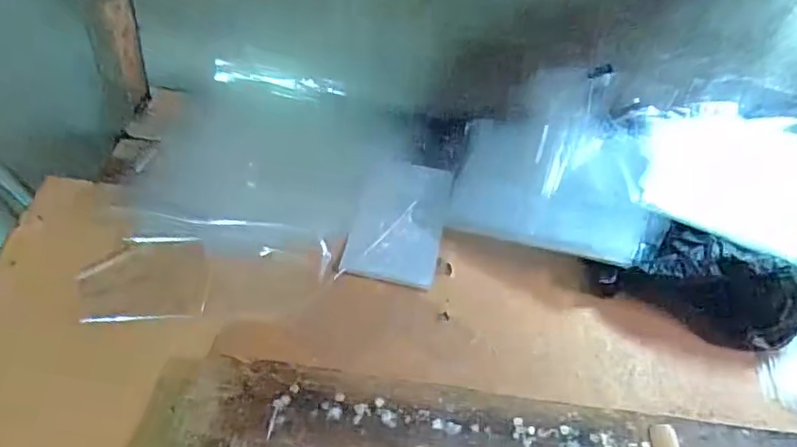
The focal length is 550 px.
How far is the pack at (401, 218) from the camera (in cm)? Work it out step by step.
Endpoints: (408, 163), (384, 281)
Real span ≈ 15.0 cm
Span in the image = √((408 − 384)² + (281 − 163)²) = 120 px
Distance = focal length × real span / span in the image = 550 × 15.0 / 120 = 68.8 cm
